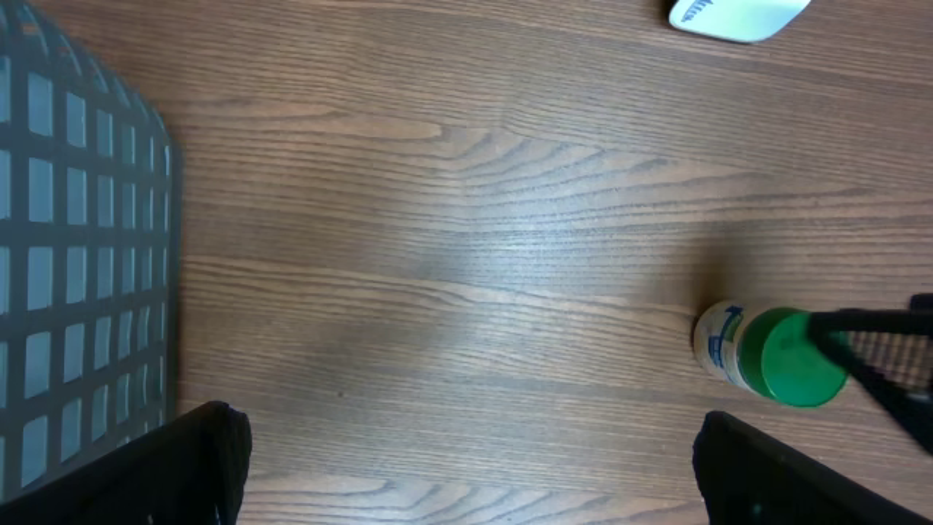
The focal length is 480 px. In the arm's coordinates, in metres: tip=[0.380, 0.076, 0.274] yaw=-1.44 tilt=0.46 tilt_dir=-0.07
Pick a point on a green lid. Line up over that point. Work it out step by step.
Green lid: pixel (789, 372)
Spot straight below the gripper: (432, 306)
Gap right in the image: about 0.221 m
Gap up in the image: about -0.033 m
Image right, in the arm's axes = (cos(yaw), sin(yaw)) = (cos(-1.44), sin(-1.44)) = (0.130, -0.991)
Image up, in the arm's axes = (-sin(yaw), cos(yaw)) = (0.991, 0.130)
Move = gap right * image right + gap up * image up = 0.221 * (0.130, -0.991) + (-0.033) * (0.991, 0.130) = (-0.004, -0.223) m
Target = tip + move = (0.380, 0.076) + (-0.004, -0.223) = (0.376, -0.147) m
Distance to move = sqrt((-0.004)^2 + (-0.223)^2) = 0.223 m
Lined up already (within 0.02 m)? 0.223 >= 0.02, so no
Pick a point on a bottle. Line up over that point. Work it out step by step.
Bottle: pixel (755, 350)
Spot straight below the gripper: (432, 306)
Gap right in the image: about 0.207 m
Gap up in the image: about -0.021 m
Image right, in the arm's axes = (cos(yaw), sin(yaw)) = (cos(-1.44), sin(-1.44)) = (0.130, -0.991)
Image up, in the arm's axes = (-sin(yaw), cos(yaw)) = (0.991, 0.130)
Move = gap right * image right + gap up * image up = 0.207 * (0.130, -0.991) + (-0.021) * (0.991, 0.130) = (0.006, -0.208) m
Target = tip + move = (0.380, 0.076) + (0.006, -0.208) = (0.386, -0.132) m
Distance to move = sqrt(0.006^2 + (-0.208)^2) = 0.208 m
Lined up already (within 0.02 m)? 0.208 >= 0.02, so no
